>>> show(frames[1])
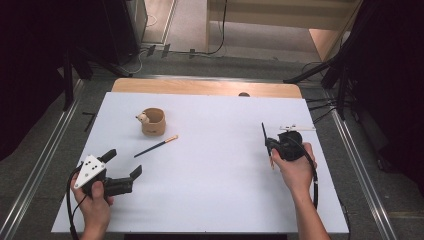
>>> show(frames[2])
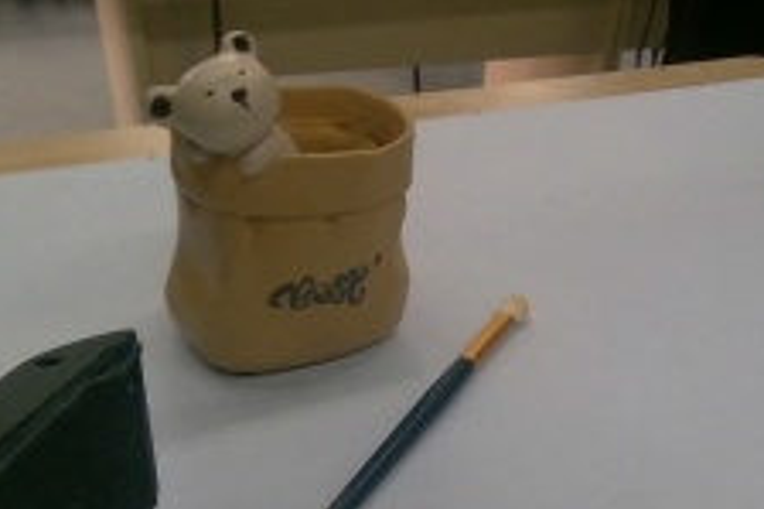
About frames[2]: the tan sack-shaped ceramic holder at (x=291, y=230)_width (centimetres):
7.2
